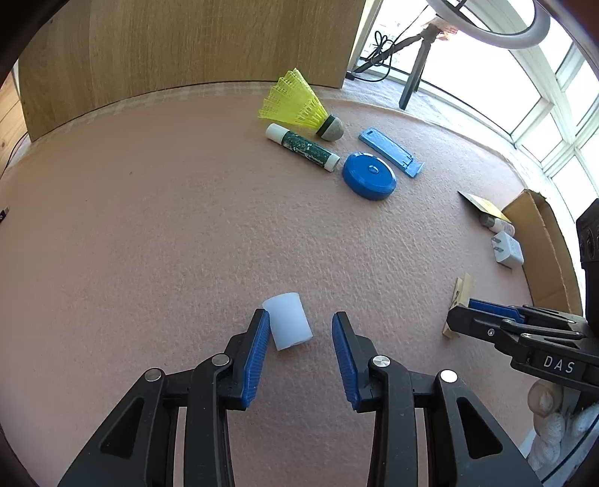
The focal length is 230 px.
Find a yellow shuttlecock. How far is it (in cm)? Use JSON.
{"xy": [299, 105], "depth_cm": 17.7}
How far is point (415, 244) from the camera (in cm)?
17.8
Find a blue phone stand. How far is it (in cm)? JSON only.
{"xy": [391, 151], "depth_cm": 22.2}
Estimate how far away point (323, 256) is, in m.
0.15
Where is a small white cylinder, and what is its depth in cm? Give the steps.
Position in the image: (287, 321)
Opposite edges: (278, 294), (296, 345)
Size in the image = sqrt((296 - 278)**2 + (345 - 294)**2) = 54 px
Real size ~ 3.0 cm
Distance from the camera = focal length * real size / size in the image = 230 * 3.0 / 54 = 12.8 cm
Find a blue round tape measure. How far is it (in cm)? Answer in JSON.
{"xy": [370, 175], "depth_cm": 18.2}
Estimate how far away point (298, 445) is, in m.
0.10
